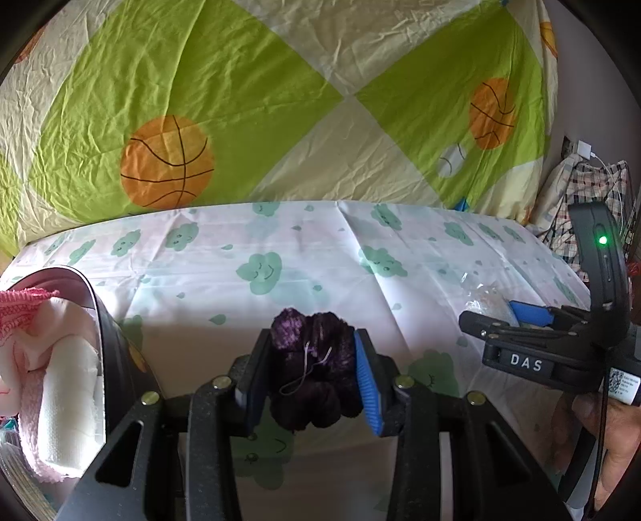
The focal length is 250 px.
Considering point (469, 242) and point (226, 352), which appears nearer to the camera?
point (226, 352)

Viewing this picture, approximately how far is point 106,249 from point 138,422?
31.7cm

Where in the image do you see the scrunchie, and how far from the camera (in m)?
(312, 372), 0.102 m

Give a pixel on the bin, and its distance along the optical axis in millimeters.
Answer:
(107, 341), 82 millimeters

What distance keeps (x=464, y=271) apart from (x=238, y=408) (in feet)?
0.933

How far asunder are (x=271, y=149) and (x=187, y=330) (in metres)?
0.252

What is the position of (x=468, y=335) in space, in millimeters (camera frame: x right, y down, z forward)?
(139, 54, 182)

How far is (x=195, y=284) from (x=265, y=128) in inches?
8.34

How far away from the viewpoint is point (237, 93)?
0.738 ft

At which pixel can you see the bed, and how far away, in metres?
(280, 248), 0.267 metres

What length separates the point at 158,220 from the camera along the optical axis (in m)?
0.303

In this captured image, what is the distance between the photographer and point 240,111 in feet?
0.799

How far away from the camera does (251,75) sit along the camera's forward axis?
0.697ft

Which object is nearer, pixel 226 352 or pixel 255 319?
pixel 226 352

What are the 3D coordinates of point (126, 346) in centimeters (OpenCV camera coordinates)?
(-10.8, 4.2, 10.7)

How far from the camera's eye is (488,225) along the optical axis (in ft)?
1.259

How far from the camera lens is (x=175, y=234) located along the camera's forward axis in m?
0.281

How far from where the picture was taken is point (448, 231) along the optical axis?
0.337m

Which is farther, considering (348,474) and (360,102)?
(360,102)

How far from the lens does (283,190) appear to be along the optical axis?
35.4 cm
